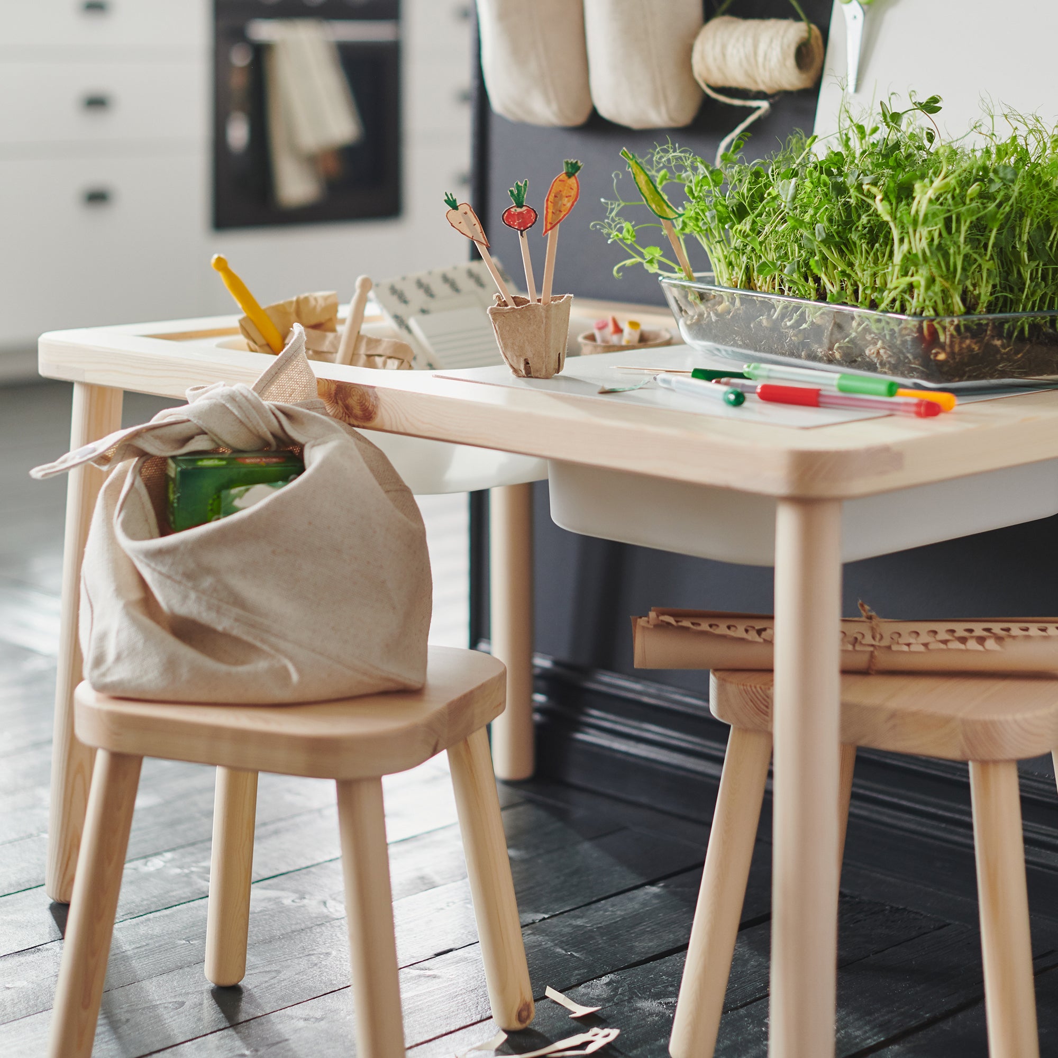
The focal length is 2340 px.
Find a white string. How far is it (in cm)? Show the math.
Position in the image: (755, 62)
Endpoints: (695, 79), (822, 41)
Apparent size = sqrt((822 - 695)^2 + (79 - 41)^2) = 133 px
True size ≈ 13.0 cm
Depth = focal length * true size / apparent size = 2340 * 13.0 / 133 = 228.7 cm
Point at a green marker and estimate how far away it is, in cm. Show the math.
Position in the image: (821, 379)
Endpoints: (728, 372), (899, 387)
Apparent size = sqrt((899 - 728)^2 + (387 - 372)^2) = 172 px
True size ≈ 13.3 cm
Depth = focal length * true size / apparent size = 2340 * 13.3 / 172 = 180.9 cm
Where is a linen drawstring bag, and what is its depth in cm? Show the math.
Position in the image: (253, 563)
Endpoints: (84, 550), (427, 569)
Apparent size = sqrt((427 - 84)^2 + (569 - 550)^2) = 344 px
True size ≈ 25.8 cm
Depth = focal length * true size / apparent size = 2340 * 25.8 / 344 = 175.5 cm
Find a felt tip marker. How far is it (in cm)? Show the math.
Position in the image: (847, 401)
Endpoints: (756, 392), (938, 409)
Apparent size = sqrt((938 - 756)^2 + (409 - 392)^2) = 183 px
True size ≈ 13.8 cm
Depth = focal length * true size / apparent size = 2340 * 13.8 / 183 = 176.5 cm
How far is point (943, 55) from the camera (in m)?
2.185
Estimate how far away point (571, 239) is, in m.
2.578
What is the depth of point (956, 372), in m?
1.818
